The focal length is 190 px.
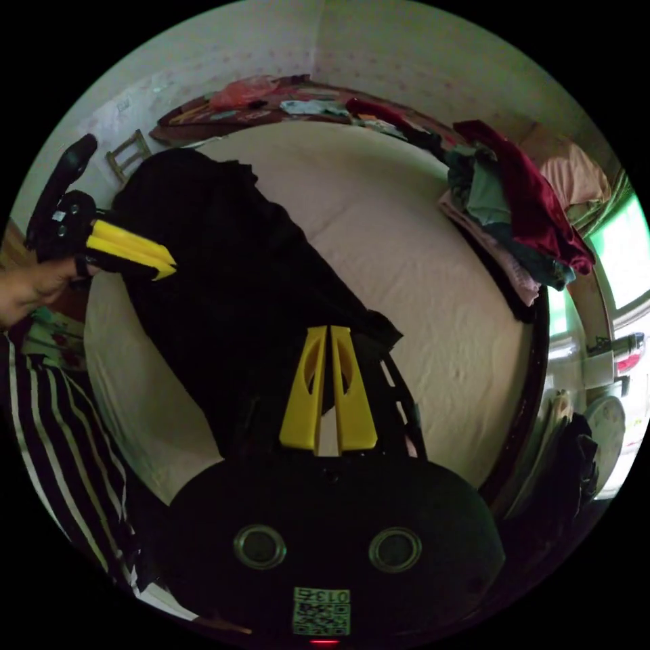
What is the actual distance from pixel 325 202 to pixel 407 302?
0.751 feet

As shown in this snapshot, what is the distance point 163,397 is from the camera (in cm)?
19.4

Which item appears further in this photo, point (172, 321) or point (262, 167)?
point (262, 167)

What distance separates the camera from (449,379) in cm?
24.4

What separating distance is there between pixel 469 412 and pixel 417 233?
0.325m

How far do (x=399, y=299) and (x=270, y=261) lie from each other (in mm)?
190

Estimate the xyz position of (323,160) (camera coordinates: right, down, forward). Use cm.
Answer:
(-0.8, -39.3, 33.3)

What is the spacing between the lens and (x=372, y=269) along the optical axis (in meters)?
0.271

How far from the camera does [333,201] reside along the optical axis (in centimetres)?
29.9

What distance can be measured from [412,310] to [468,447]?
24.6cm

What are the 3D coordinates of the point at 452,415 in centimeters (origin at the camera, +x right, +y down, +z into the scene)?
(18.8, 12.6, 23.1)

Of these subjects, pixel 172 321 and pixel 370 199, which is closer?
pixel 172 321

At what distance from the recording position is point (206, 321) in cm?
21.0

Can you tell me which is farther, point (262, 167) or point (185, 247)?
point (262, 167)

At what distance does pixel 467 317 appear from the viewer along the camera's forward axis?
273mm

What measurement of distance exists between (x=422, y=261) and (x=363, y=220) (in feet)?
0.408

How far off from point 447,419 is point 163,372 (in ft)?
1.360

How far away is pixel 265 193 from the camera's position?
11.41 inches

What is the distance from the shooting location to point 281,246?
247 mm

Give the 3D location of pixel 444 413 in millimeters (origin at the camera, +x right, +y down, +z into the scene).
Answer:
(171, 120, 231)

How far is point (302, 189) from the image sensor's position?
0.984 feet
